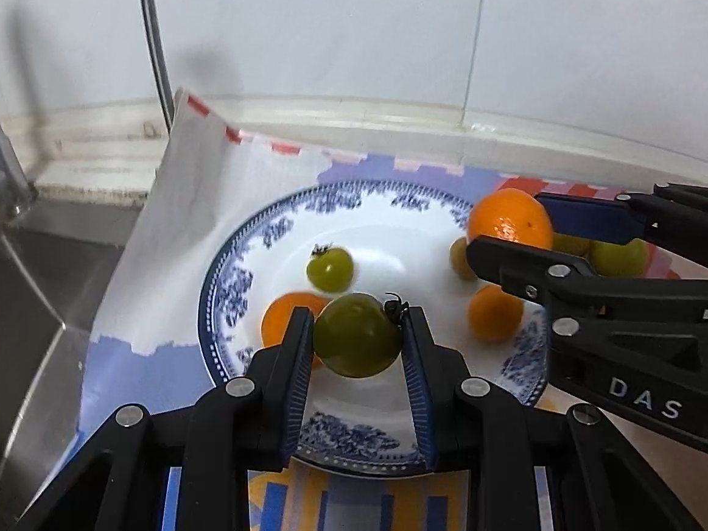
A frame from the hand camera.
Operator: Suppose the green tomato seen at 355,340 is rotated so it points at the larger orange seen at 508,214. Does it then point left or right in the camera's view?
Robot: right
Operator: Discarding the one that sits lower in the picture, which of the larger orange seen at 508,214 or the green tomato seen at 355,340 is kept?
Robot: the larger orange
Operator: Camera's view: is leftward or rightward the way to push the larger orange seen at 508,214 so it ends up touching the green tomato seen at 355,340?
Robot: leftward
